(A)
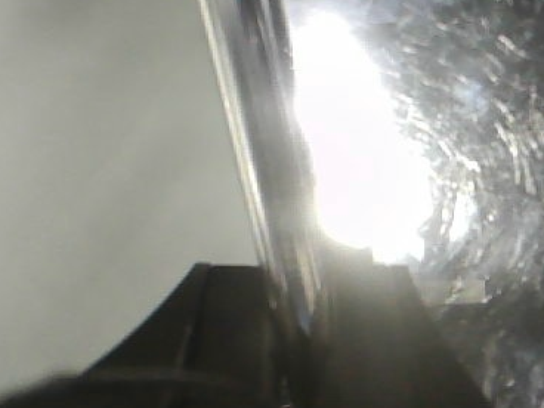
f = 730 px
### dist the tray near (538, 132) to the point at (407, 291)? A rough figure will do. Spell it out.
seven centimetres

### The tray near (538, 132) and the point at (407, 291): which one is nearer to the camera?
the point at (407, 291)

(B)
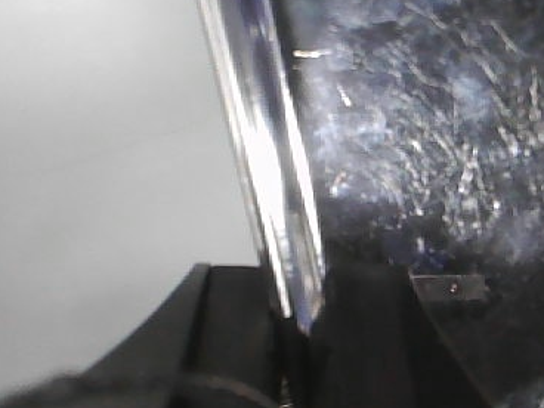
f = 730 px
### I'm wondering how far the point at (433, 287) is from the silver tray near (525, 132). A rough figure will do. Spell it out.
four centimetres

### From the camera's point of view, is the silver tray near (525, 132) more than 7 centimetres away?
yes

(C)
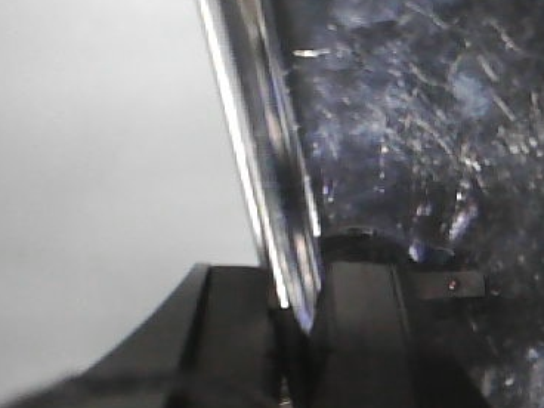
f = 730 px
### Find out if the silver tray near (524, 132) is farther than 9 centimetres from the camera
yes

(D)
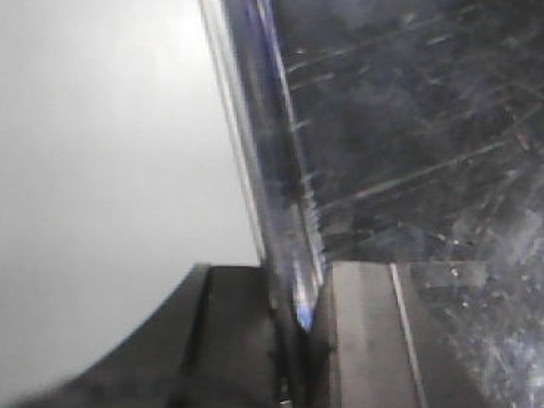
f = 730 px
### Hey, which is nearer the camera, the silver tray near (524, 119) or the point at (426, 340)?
the point at (426, 340)

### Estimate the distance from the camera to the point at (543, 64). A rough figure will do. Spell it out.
seventeen centimetres

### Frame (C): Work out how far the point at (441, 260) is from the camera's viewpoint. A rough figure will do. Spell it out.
seventeen centimetres

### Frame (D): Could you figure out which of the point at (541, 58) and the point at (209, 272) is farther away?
the point at (541, 58)

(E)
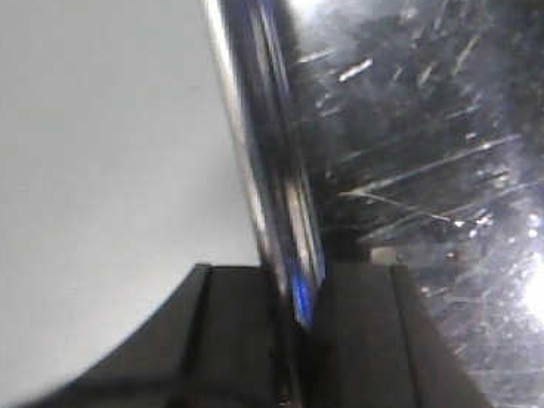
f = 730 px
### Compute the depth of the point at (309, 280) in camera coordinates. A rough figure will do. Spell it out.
twelve centimetres

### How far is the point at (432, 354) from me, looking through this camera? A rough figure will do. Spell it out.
nine centimetres

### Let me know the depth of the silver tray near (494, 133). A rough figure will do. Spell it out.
fifteen centimetres

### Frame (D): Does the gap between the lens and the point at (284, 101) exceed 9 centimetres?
yes

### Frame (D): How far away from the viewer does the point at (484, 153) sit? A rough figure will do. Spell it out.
seventeen centimetres

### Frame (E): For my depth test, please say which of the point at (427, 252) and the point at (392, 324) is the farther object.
the point at (427, 252)

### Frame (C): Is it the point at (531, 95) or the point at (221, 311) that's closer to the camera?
the point at (221, 311)

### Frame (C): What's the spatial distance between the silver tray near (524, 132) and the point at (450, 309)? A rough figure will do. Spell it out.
five centimetres

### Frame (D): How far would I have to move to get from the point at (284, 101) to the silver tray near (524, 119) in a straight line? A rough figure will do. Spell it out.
six centimetres

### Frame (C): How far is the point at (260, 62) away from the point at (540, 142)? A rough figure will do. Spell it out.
seven centimetres

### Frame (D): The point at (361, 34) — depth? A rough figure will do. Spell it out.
sixteen centimetres

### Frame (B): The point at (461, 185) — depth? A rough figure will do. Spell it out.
sixteen centimetres

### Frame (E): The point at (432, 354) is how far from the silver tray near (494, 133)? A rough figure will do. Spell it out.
seven centimetres

